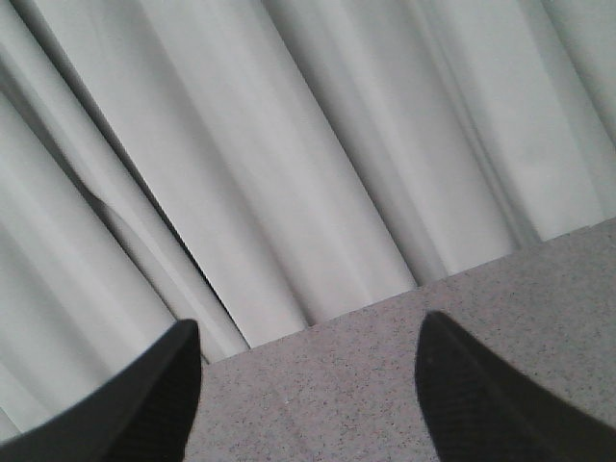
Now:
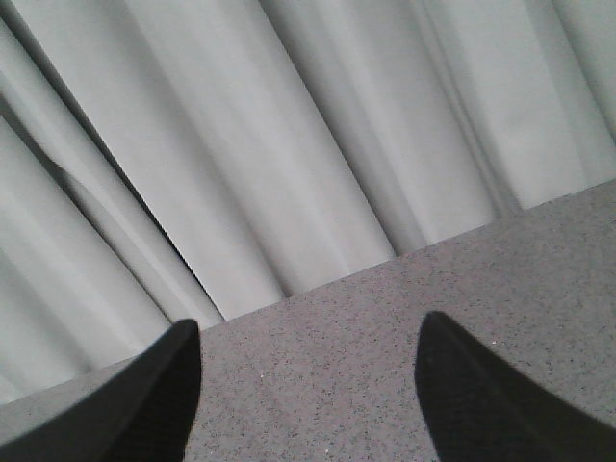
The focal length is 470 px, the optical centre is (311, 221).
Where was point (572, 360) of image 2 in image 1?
[590, 388]
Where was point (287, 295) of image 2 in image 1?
[310, 324]
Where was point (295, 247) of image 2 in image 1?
[319, 277]
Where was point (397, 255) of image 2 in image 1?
[419, 285]
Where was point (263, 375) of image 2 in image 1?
[288, 402]
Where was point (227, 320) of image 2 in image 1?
[252, 347]
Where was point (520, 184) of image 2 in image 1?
[538, 216]
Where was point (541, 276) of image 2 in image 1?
[560, 306]
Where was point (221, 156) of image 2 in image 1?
[250, 189]
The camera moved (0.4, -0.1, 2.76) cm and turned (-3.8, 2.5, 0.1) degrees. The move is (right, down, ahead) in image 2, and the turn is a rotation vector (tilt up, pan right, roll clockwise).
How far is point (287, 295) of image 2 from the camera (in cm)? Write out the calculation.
Match in image 1: (310, 324)
Lens distortion: small
With the camera's turn undone = (310, 324) rotated by (3.8, -2.5, -0.1) degrees = (290, 292)
Disparity in x = 290 − 287 = 3 px, too small to triangulate
Estimated depth ≈ 70.8 cm
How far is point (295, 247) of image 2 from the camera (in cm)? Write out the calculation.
Match in image 1: (319, 277)
Lens distortion: small
With the camera's turn undone = (319, 277) rotated by (3.8, -2.5, -0.1) degrees = (299, 246)
Disparity in x = 299 − 295 = 4 px, too small to triangulate
Estimated depth ≈ 67.3 cm
